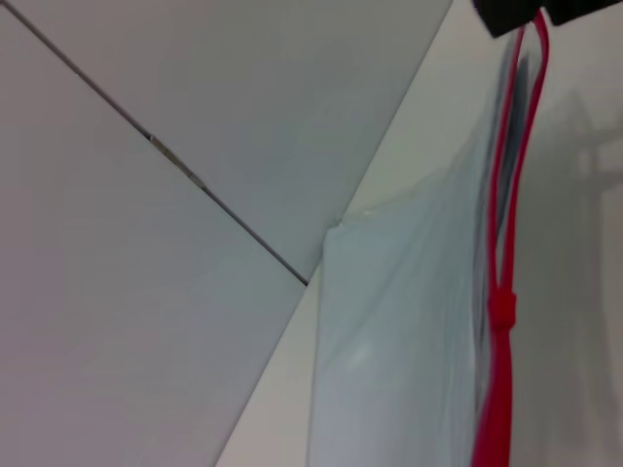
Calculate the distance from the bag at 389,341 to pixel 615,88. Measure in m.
~0.224 metres
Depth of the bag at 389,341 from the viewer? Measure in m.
Somewhere near 0.383 metres.
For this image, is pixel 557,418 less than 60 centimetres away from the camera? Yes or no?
yes
